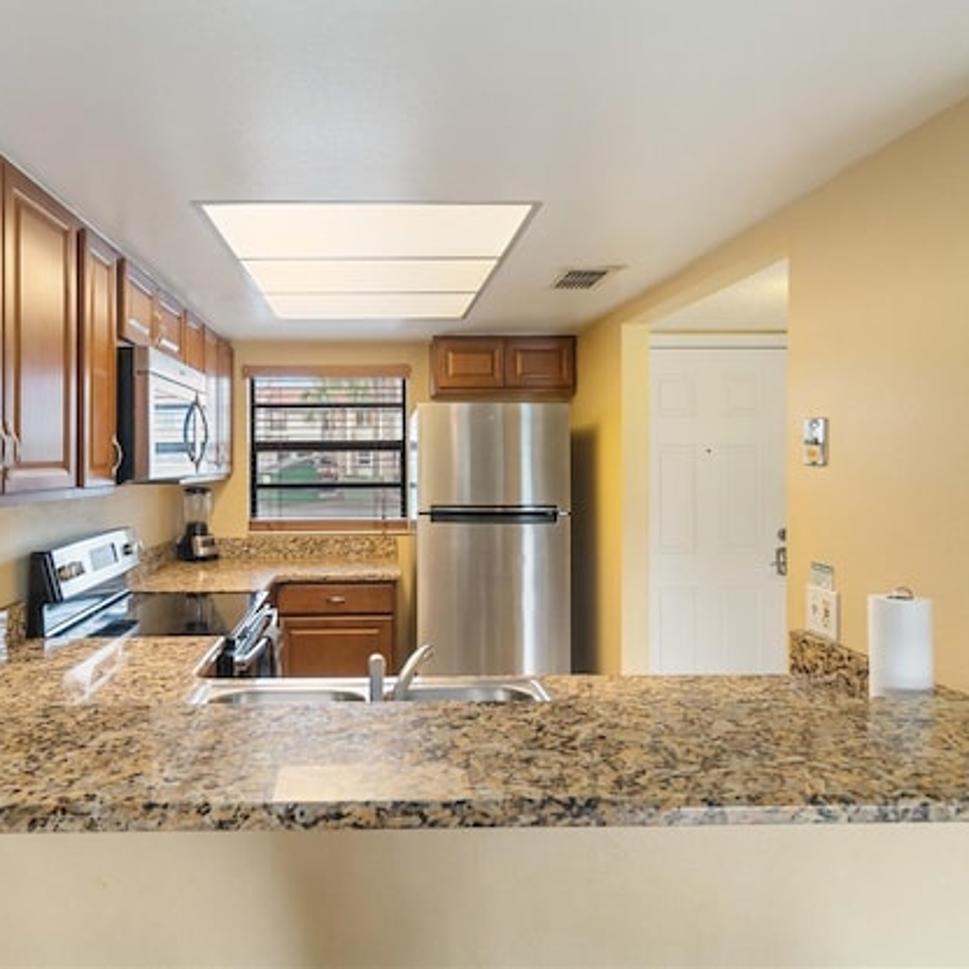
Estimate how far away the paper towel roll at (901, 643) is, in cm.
127.5
